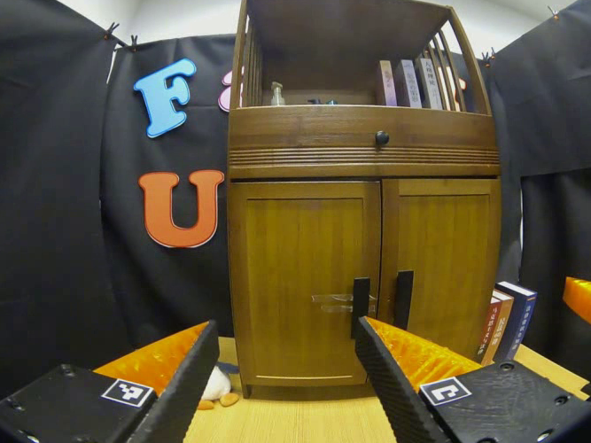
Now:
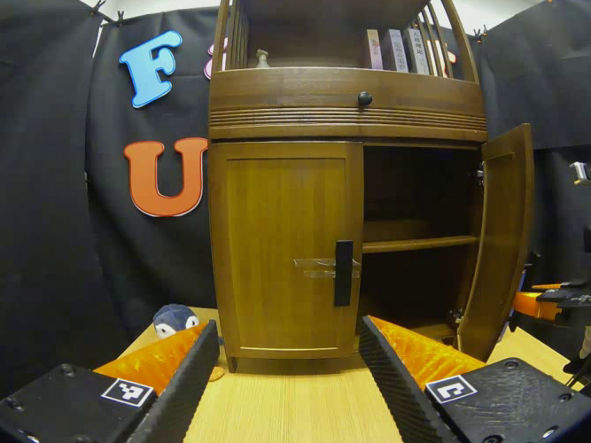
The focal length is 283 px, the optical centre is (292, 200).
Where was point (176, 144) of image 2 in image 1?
[191, 176]
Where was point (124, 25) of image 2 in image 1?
[138, 50]
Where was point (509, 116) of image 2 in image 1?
[519, 141]
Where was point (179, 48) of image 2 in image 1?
[193, 77]
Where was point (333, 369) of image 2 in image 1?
[347, 397]
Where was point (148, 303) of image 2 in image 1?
[160, 329]
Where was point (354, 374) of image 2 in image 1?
[368, 401]
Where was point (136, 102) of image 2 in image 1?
[150, 131]
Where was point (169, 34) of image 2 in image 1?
[183, 62]
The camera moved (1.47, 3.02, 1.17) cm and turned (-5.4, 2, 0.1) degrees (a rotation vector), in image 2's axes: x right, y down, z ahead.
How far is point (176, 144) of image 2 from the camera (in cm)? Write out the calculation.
Same point in image 1: (191, 176)
Lens distortion: too large to triangulate
Depth by eye ≈ 86.5 cm
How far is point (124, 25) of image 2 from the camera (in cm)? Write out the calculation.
Same point in image 1: (138, 50)
Lens distortion: too large to triangulate
Depth by eye ≈ 78.1 cm
